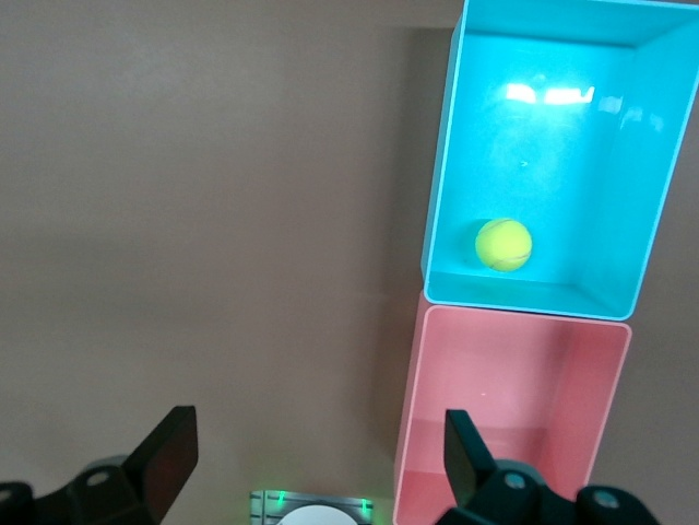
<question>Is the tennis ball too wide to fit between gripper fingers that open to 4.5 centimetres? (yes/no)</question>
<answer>Yes.</answer>
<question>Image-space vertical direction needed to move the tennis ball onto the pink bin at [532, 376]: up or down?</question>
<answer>down</answer>
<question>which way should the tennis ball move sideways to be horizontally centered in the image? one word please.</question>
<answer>left</answer>
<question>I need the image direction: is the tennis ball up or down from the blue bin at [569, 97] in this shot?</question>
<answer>down</answer>
